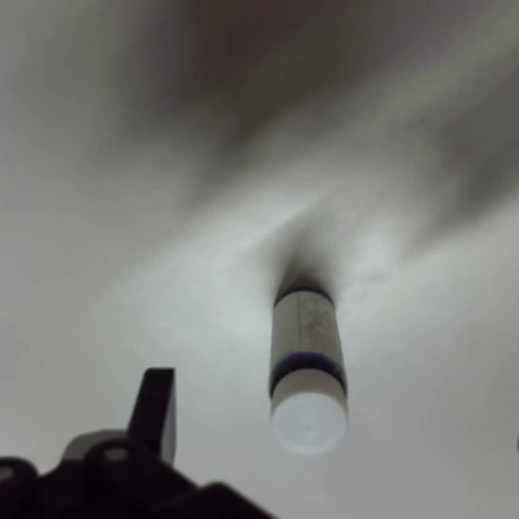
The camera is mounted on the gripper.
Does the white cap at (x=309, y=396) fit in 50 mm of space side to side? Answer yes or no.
yes
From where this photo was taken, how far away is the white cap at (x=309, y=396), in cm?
Maybe 17.7 cm.
